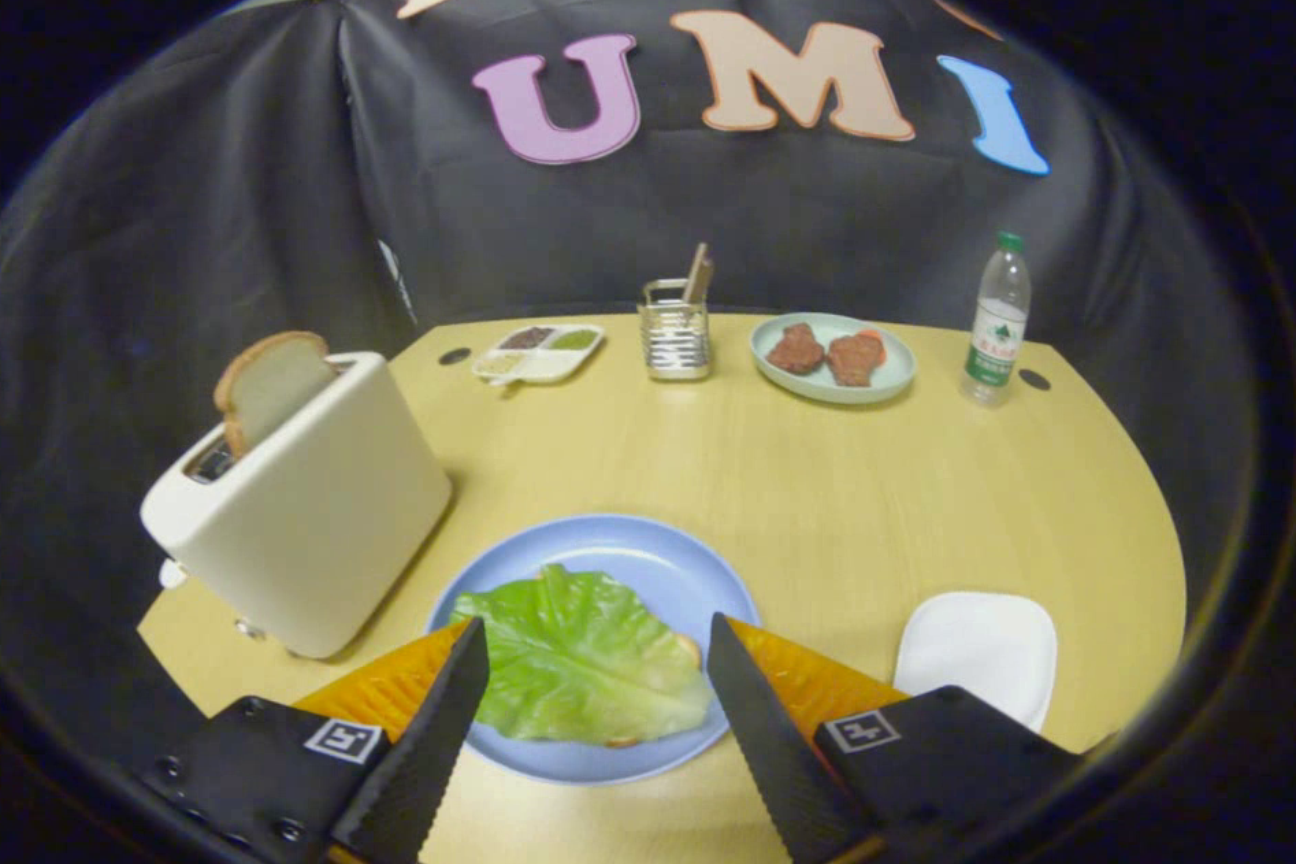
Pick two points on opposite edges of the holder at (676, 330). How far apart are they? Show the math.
Actual span ≈ 7.9 cm
Edge pixels: (640, 333), (707, 325)
Span in the image = √((707 - 640)² + (333 - 325)²) = 67 px
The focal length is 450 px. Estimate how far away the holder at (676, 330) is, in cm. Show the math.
Distance = focal length · actual span / span in the image = 450 · 7.9 / 67 = 53.1 cm
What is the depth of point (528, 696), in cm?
22.3
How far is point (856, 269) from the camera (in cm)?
64.2
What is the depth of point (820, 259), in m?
0.66
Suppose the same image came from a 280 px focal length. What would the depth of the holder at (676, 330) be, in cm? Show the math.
Distance = focal length · actual span / span in the image = 280 · 7.9 / 67 = 33.0 cm
